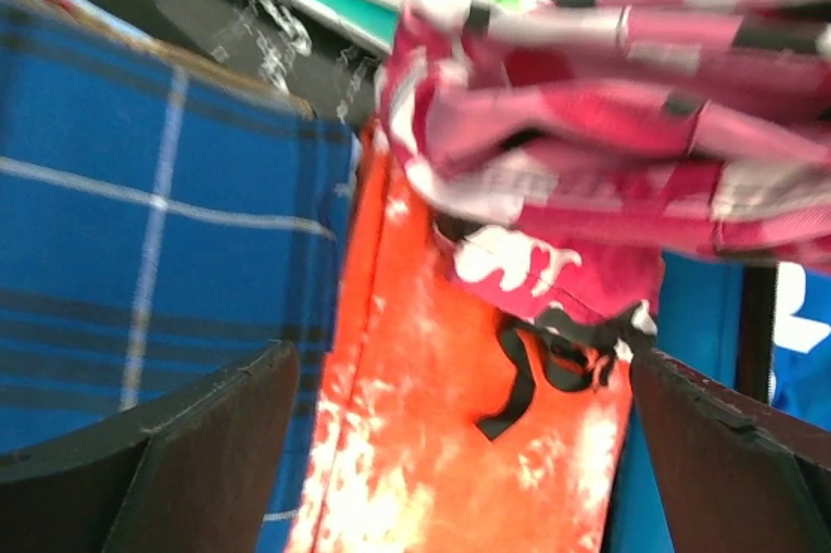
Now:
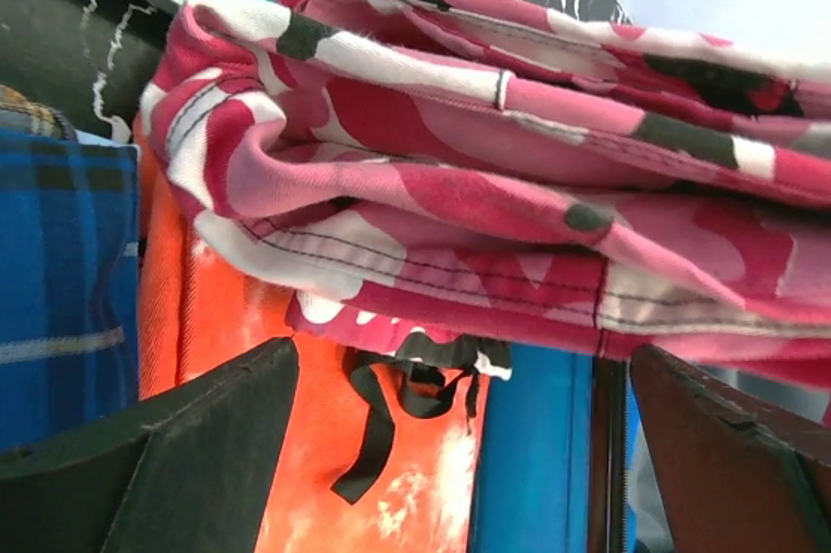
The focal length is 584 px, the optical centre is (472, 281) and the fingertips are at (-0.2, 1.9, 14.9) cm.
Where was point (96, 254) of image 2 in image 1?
[324, 177]
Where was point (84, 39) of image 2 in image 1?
[335, 79]
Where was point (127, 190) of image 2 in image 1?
[346, 145]
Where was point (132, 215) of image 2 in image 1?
[348, 163]
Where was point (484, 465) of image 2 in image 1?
[629, 451]
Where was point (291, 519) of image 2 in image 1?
[443, 441]
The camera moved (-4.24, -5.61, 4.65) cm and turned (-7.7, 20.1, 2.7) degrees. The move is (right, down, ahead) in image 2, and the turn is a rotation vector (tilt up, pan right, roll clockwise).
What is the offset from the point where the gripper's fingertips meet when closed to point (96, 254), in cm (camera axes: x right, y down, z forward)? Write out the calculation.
In image 1: (324, 177)
Lens distortion: small
Without the rotation = (324, 177) rotated by (7.7, -20.1, -2.7) degrees = (53, 80)
Shift in y = 80 - 254 = -174 px
Pixels from centre = 80 - 281 = -201 px
Depth = (focal length · move down - pixels from centre · move ahead) / shift = (584 · (-5.61) - (-201) · 4.65) / (-174) = (-3276.24 - (-934.65)) / (-174) = -2341.59 / (-174) = 13.5 cm
Right of the camera = (x - centre x) · depth / focal length = (96 - 472) · 13.5 / 584 = -8.7 cm
Down from the camera = (y - centre y) · depth / focal length = (254 - 281) · 13.5 / 584 = -0.6 cm
Offset = (right, down, depth) - fingertips = (-8.7, -0.6, 13.5) - (-0.2, 1.9, 14.9) = (-8.5, -2.5, -1.4) cm
If I closed now, would that point be between the fingertips? no
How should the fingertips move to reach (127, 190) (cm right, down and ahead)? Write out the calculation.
In image 1: (346, 145)
Lens distortion: small
Without the rotation = (346, 145) rotated by (7.7, -20.1, -2.7) degrees = (80, 41)
Shift in y = 41 - 190 = -149 px
Pixels from centre = 41 - 281 = -240 px
Depth = (focal length · move down - pixels from centre · move ahead) / shift = (584 · (-5.61) - (-240) · 4.65) / (-149) = (-3276.24 - (-1116)) / (-149) = -2160.24 / (-149) = 14.5 cm
Right of the camera = (x - centre x) · depth / focal length = (127 - 472) · 14.5 / 584 = -8.6 cm
Down from the camera = (y - centre y) · depth / focal length = (190 - 281) · 14.5 / 584 = -2.3 cm
Offset = (right, down, depth) - fingertips = (-8.6, -2.3, 14.5) - (-0.2, 1.9, 14.9) = (-8.4, -4.2, -0.4) cm
If I closed now, would that point be between the fingertips? no
